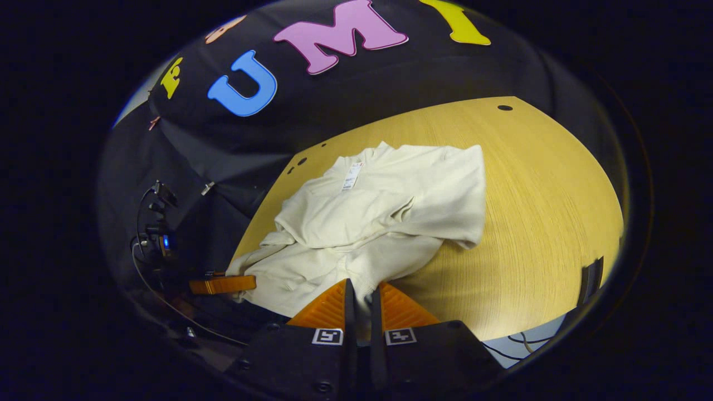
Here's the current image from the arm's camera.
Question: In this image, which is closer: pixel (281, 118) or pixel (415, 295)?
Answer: Looks like pixel (415, 295).

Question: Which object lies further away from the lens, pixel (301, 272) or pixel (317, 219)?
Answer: Probably pixel (317, 219).

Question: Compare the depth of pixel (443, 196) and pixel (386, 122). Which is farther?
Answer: Pixel (386, 122) is deeper.

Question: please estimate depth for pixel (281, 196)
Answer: Looks like 63.3 cm.

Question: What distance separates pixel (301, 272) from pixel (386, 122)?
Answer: About 64.1 cm, straight-line.

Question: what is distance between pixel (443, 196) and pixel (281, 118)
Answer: It comes to 61.8 cm.

